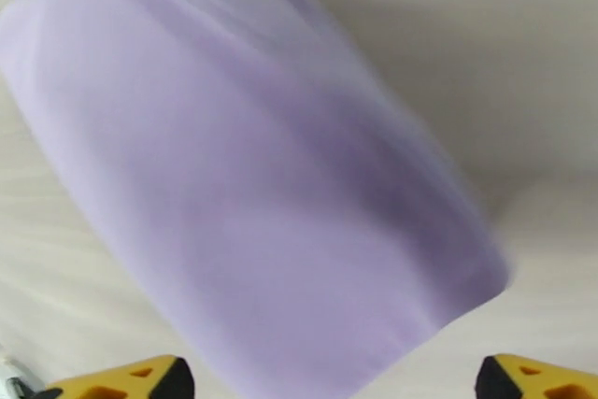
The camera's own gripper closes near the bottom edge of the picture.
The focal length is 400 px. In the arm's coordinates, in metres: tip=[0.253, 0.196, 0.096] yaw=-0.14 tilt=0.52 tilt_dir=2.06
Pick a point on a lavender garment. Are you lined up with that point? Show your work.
Lavender garment: pixel (250, 170)
Going straight down, the gripper lands at: (407, 288)
Offset right in the picture ≈ -0.076 m
Offset up in the picture ≈ 0.051 m
Picture right, in the arm's axes = (cos(yaw), sin(yaw)) = (cos(-0.14), sin(-0.14)) = (0.990, -0.140)
Picture up, in the arm's axes = (-sin(yaw), cos(yaw)) = (0.140, 0.990)
Move = offset right × picture right + offset up × picture up = -0.076 × (0.990, -0.140) + 0.051 × (0.140, 0.990) = (-0.068, 0.061) m
New position = tip + move = (0.253, 0.196) + (-0.068, 0.061) = (0.185, 0.257) m
Distance to move = √((-0.068)² + 0.061²) = 0.091 m
Lined up (within 0.02 m)? 0.091 ≥ 0.02, so no
